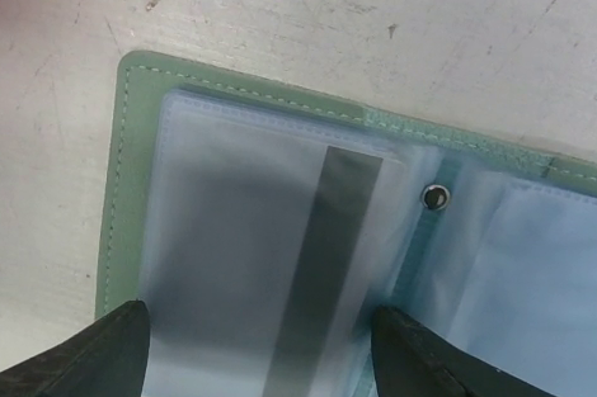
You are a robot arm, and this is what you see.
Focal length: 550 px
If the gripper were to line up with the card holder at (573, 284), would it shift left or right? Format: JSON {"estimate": "right"}
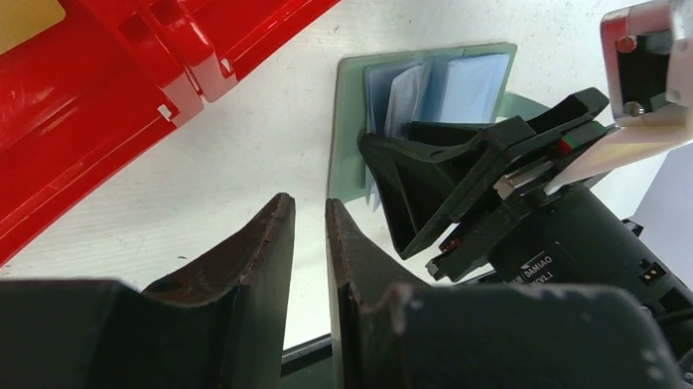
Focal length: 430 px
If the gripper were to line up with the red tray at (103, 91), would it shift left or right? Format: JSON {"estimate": "left"}
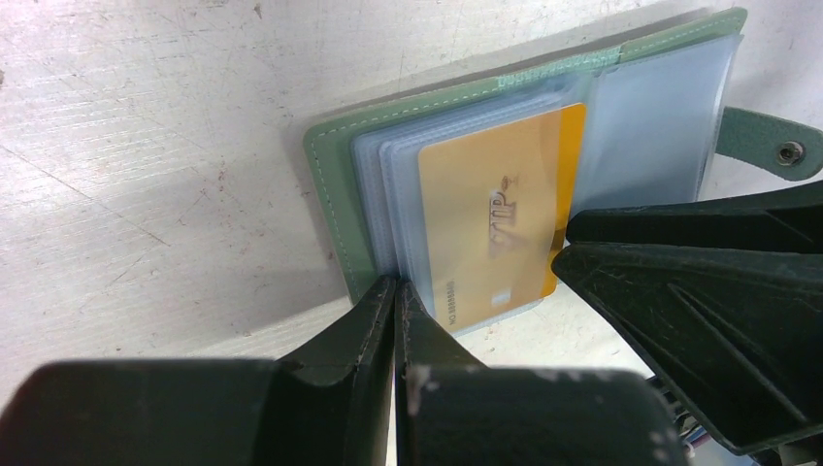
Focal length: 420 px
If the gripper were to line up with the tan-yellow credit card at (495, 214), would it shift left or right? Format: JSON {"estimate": "right"}
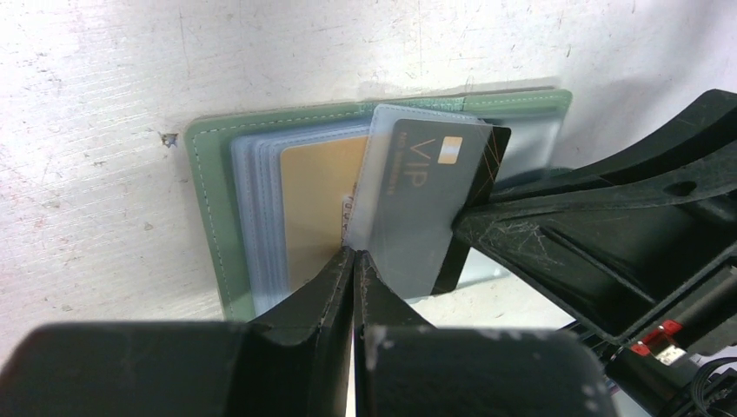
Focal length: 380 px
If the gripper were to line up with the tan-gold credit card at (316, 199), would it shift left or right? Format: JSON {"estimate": "left"}
